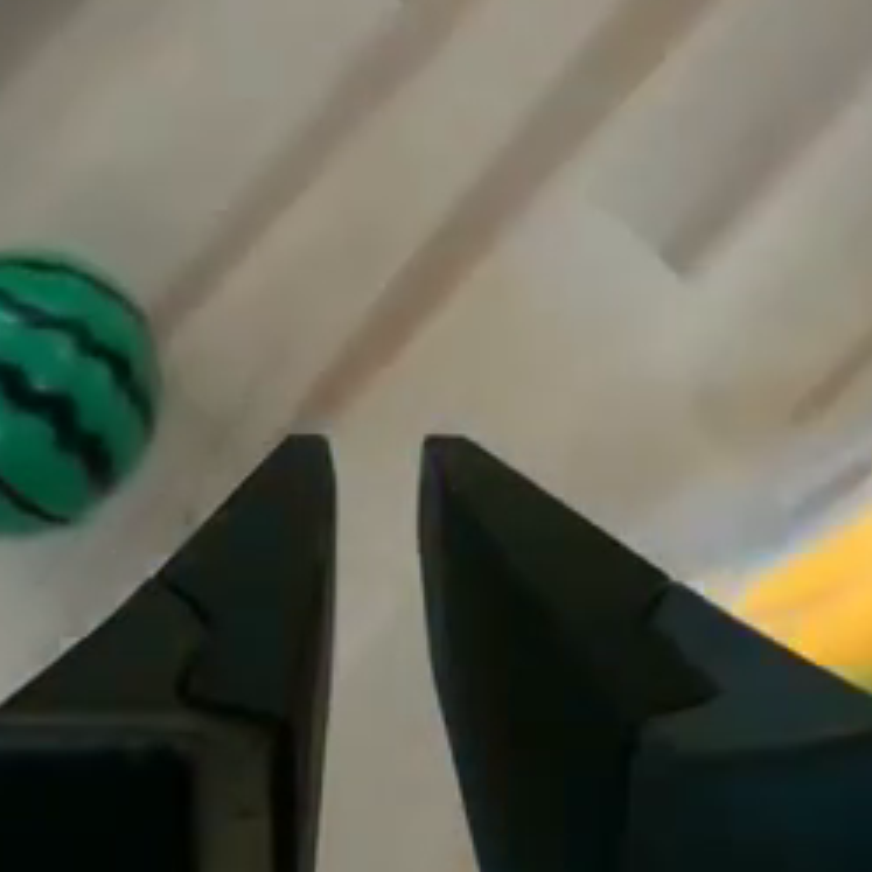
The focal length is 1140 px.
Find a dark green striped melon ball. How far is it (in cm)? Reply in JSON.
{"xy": [15, 372], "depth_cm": 22.1}
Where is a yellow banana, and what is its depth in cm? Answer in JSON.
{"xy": [863, 597], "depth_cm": 25.9}
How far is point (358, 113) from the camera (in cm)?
28.2
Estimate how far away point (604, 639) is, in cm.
6.7
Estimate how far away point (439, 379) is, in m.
0.282
